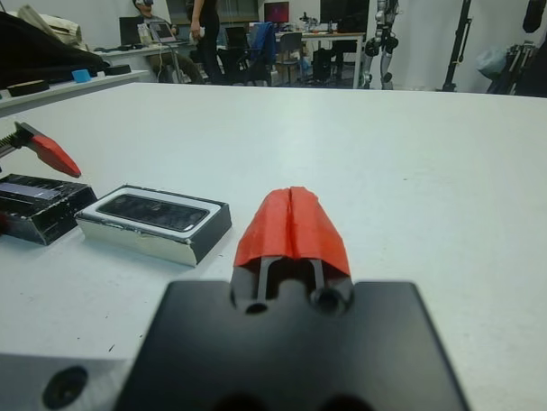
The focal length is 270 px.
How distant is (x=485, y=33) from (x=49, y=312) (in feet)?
8.435

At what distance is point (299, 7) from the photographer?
2.840 meters

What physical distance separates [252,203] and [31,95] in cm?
87.1

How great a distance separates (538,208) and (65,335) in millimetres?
335

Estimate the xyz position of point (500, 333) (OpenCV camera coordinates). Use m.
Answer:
(0.113, 0.064, 0.124)

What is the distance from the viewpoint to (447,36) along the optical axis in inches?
76.69

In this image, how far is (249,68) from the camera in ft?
7.509

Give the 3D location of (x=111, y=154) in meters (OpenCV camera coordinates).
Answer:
(-0.212, -0.066, 0.368)

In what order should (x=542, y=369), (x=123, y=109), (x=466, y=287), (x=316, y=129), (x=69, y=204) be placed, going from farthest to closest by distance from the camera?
(x=123, y=109), (x=316, y=129), (x=69, y=204), (x=466, y=287), (x=542, y=369)

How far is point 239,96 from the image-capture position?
24.56 inches

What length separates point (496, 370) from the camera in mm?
109

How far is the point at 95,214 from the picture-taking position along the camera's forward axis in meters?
0.204

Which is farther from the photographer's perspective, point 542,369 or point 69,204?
point 69,204

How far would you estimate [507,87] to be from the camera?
5.107 ft

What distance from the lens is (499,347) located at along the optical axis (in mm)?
118

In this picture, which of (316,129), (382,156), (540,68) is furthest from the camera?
(540,68)

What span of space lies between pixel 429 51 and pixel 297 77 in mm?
1167

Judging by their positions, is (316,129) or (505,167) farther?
(316,129)

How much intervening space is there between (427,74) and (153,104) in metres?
2.258

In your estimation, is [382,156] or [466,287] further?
[382,156]

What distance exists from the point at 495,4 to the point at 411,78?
649 millimetres

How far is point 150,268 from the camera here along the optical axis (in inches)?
7.24

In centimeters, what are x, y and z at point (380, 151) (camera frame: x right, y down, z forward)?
(12.8, -6.4, 31.8)
